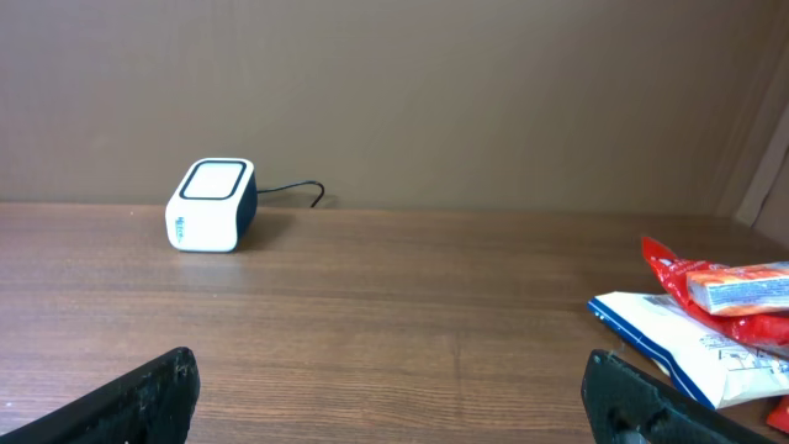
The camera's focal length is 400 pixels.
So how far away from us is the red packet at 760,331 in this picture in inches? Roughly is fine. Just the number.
11

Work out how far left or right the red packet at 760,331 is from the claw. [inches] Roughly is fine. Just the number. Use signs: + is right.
11

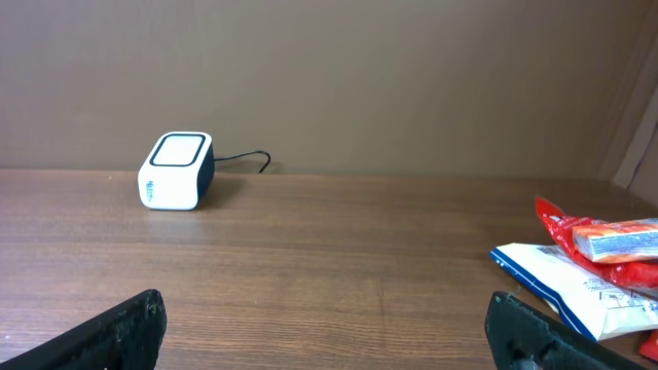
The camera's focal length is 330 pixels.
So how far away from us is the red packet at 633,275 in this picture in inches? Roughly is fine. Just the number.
11

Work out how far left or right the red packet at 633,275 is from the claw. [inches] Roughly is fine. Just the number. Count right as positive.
11

